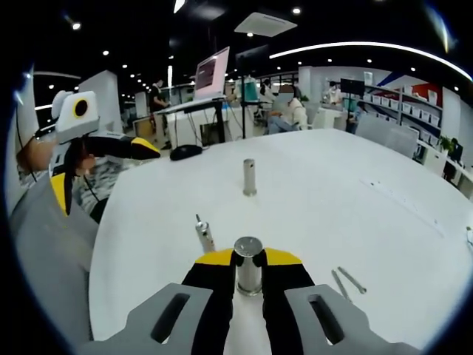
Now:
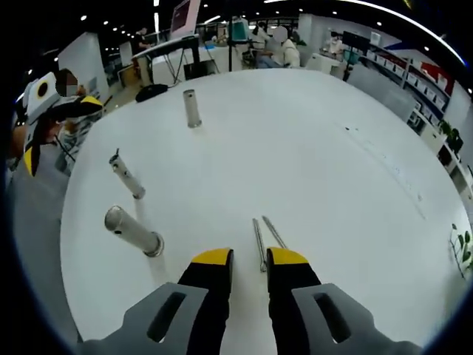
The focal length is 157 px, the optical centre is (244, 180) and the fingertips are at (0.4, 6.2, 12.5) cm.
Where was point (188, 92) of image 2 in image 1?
[249, 161]
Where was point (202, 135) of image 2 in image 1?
[258, 202]
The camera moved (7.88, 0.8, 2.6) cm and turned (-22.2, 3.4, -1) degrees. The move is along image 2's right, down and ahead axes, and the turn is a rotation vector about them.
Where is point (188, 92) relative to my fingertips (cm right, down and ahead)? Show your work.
Same point in image 1: (249, 161)
Lens distortion: too large to triangulate
Depth ≈ 20.1 cm
Right of the camera ≈ -8.5 cm
Down from the camera ≈ -13.4 cm
Offset = (right, down, depth) - fingertips = (-8.5, -13.4, 20.1) - (0.4, 6.2, 12.5) = (-8.9, -19.6, 7.6) cm
Would closing now pinch that exact spot? no
